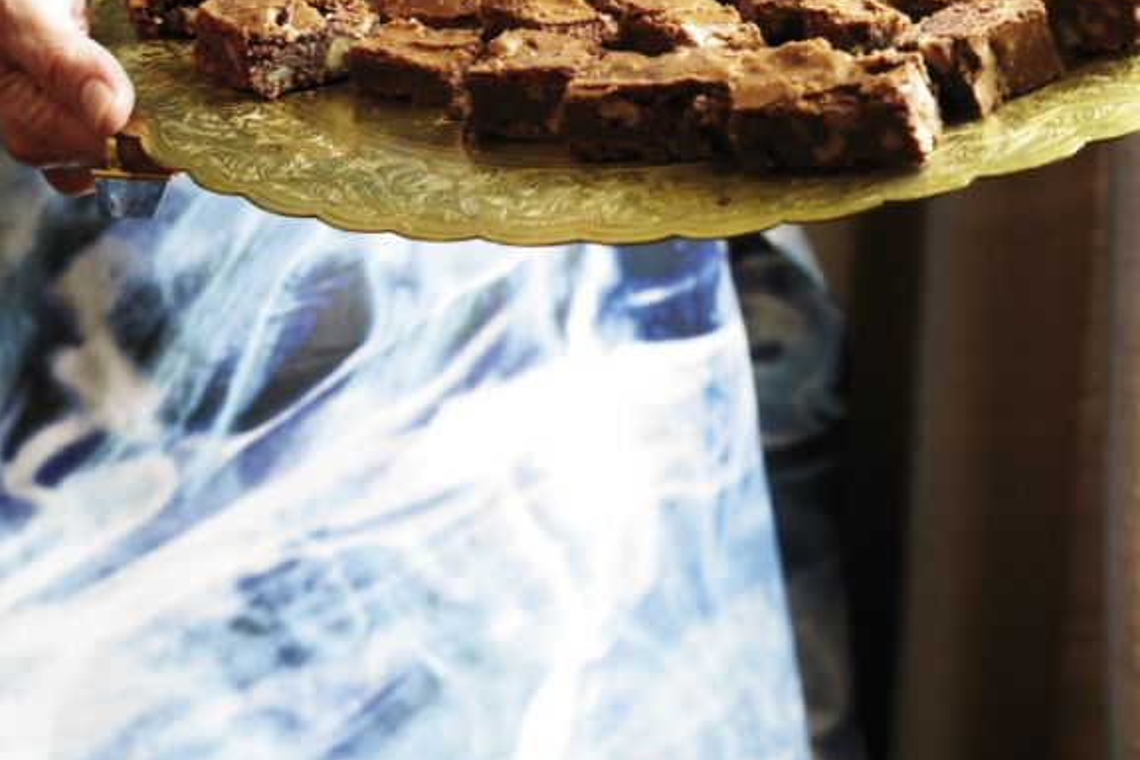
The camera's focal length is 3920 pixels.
Is pixel (62, 450) or is the brownie at (830, 109) the farther one from the camera? Tell me briefly.
Pixel (62, 450).

Is pixel (179, 685) or is pixel (117, 139) the farther one from the camera? Tell me briefly.
Pixel (179, 685).

Could you estimate how far pixel (921, 109) is from the camera? (Unit: feet) Tell me briefly.
Maybe 4.4 ft.

What is the Euclidean distance between the brownie at (830, 109) and pixel (921, 109)? (Unit: feet) Tell me briefly.
Somewhere around 0.1 ft.

Please estimate how far pixel (62, 450) lies from pixel (117, 139). (Unit: feet) Tell me briefly.
Roughly 1.0 ft in a straight line.

